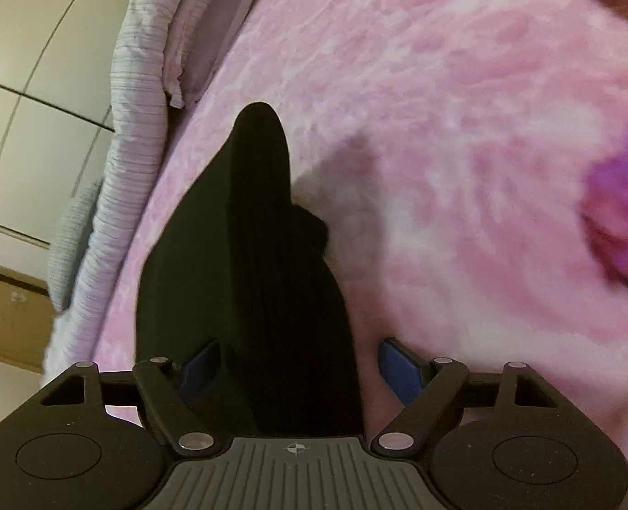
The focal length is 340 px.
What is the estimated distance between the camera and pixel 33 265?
5.386 ft

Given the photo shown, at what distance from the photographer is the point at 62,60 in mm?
1305

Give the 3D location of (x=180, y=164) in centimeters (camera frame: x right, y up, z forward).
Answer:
(-23.1, 16.0, 54.2)

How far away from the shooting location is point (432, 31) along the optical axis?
7.63 inches

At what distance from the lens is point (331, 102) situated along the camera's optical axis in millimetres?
257

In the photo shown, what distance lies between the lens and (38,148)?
144.5cm

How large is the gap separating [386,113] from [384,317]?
0.132 m

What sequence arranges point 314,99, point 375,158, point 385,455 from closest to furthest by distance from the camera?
point 385,455 < point 375,158 < point 314,99

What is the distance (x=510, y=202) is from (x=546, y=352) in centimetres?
6.5

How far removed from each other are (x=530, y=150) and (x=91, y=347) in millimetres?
989

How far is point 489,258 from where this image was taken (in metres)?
0.128

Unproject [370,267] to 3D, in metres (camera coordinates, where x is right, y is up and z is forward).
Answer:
(0.030, -0.007, 0.178)

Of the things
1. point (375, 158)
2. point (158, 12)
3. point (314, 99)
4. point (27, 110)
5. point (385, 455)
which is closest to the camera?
point (385, 455)

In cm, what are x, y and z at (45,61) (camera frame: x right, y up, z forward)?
(-153.9, 114.5, 124.3)

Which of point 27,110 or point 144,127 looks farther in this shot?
point 27,110

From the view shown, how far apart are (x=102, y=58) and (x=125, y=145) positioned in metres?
1.487

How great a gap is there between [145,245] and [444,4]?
0.585m

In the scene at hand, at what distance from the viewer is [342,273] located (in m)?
0.193

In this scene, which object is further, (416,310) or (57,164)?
(57,164)

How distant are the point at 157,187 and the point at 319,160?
1.621 ft

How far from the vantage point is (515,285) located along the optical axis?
0.378 ft

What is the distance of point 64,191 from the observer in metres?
1.639

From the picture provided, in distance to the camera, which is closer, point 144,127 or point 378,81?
point 378,81
